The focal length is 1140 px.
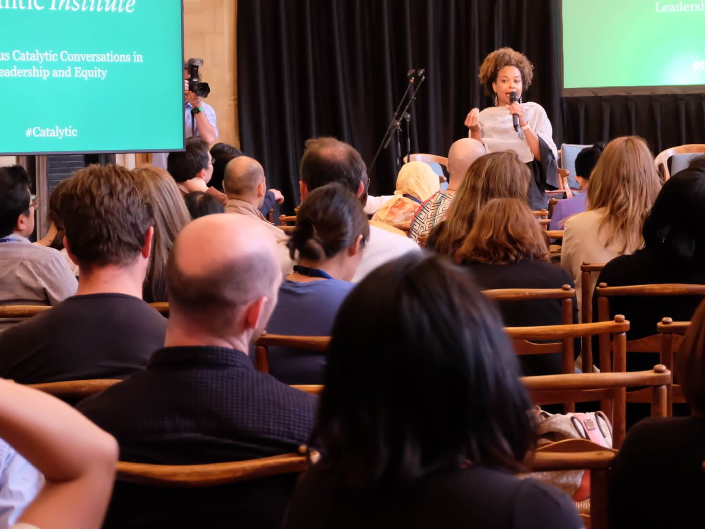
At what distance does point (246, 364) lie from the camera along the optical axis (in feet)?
5.80

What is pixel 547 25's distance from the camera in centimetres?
1008

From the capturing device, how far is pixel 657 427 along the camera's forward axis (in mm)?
1721

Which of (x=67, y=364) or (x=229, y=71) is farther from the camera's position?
(x=229, y=71)

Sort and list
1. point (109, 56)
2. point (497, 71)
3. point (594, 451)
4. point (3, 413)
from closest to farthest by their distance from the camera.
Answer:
point (3, 413) < point (594, 451) < point (109, 56) < point (497, 71)

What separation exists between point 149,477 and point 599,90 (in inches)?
358

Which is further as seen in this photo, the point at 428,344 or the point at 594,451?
the point at 594,451

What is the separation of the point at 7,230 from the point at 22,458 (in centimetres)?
183

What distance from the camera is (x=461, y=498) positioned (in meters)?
1.20

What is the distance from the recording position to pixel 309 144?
4.59 metres

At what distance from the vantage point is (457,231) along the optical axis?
3.84m

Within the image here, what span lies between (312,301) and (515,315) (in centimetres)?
77

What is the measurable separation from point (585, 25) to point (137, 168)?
7503mm

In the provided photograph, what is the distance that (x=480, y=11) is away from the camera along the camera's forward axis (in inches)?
401

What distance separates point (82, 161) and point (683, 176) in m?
6.12

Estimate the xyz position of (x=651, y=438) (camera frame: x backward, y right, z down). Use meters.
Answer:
(-1.71, 0.45, 0.26)

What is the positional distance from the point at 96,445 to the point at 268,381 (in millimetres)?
536

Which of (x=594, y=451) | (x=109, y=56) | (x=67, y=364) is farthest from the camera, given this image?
(x=109, y=56)

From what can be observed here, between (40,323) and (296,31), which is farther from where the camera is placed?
(296,31)

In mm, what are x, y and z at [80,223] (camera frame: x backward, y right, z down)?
(-2619, -621, -93)

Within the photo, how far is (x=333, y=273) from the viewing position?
10.1ft

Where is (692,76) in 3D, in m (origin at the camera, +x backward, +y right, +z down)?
(-9.96, 3.02, -1.67)

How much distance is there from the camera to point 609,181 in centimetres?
423
